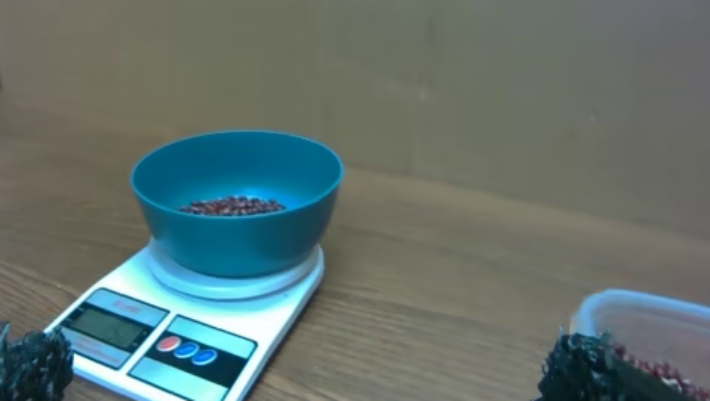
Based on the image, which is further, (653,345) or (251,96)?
(251,96)

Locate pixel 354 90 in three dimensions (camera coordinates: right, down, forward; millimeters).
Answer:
(-2, -145, 642)

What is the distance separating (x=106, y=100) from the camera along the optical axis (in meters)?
0.803

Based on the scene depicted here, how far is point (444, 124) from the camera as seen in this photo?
620mm

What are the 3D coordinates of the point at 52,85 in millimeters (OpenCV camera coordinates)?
(-551, -209, 835)

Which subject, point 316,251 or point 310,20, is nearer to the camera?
point 316,251

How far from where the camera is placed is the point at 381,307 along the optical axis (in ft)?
1.346

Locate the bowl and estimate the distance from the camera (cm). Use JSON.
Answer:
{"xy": [236, 197], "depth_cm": 45.9}

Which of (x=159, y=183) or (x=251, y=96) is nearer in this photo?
(x=159, y=183)

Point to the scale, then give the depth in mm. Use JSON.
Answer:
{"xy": [188, 348], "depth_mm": 325}

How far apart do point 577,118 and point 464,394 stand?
36.2 cm

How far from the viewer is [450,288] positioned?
445 mm

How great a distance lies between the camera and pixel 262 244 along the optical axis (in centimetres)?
33.7

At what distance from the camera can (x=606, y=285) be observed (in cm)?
46.8

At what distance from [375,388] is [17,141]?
25.46 inches

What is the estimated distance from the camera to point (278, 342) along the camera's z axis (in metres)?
0.351

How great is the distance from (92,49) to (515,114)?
66.6 cm

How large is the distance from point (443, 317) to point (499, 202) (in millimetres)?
243

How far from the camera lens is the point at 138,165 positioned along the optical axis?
0.381 meters
